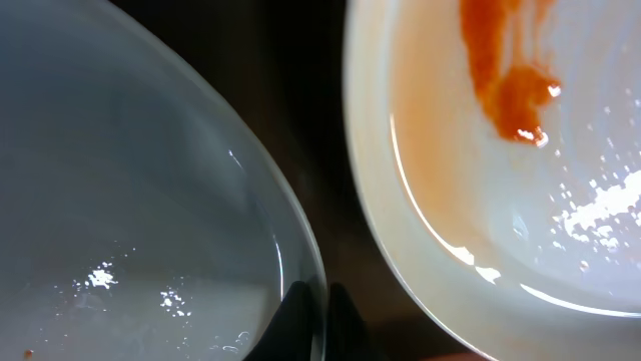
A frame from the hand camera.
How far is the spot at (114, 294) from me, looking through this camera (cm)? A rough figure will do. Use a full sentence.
In camera coordinates, the spot at (114, 294) has a depth of 11 centimetres.
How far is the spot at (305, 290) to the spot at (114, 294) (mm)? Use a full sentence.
The straight-line distance between the spot at (305, 290) and the spot at (114, 294) is 68 millimetres.
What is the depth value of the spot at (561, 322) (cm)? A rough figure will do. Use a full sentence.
In this image, the depth of the spot at (561, 322) is roughly 11 centimetres.
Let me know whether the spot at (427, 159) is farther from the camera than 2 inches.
yes
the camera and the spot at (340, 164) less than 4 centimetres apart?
no
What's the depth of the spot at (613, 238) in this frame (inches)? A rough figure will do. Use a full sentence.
In this image, the depth of the spot at (613, 238) is roughly 4 inches.
